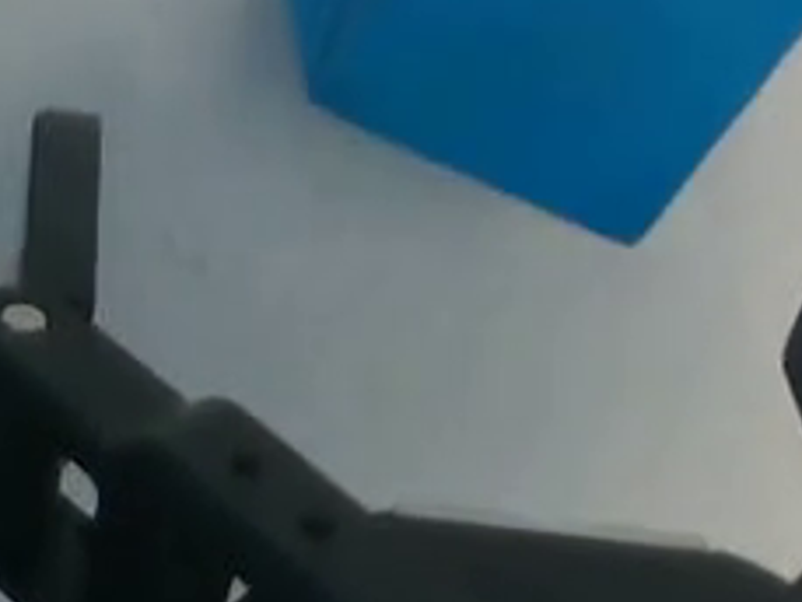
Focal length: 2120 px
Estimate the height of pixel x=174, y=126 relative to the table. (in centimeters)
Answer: 0
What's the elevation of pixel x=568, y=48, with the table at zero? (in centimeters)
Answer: 5
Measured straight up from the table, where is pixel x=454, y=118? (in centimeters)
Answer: 5
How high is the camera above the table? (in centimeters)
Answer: 28
